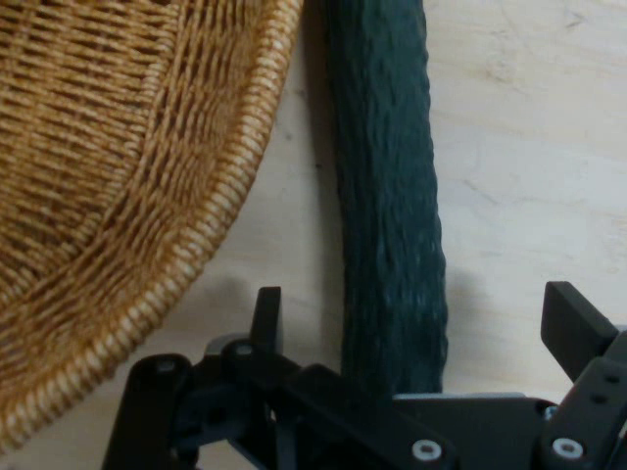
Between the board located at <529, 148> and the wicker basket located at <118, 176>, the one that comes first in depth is the wicker basket.
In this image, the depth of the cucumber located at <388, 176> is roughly 20.3cm.
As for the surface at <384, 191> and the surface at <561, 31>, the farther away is the surface at <561, 31>.
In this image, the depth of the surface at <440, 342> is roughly 19.7cm.
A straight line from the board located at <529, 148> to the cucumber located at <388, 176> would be 8.0cm long.
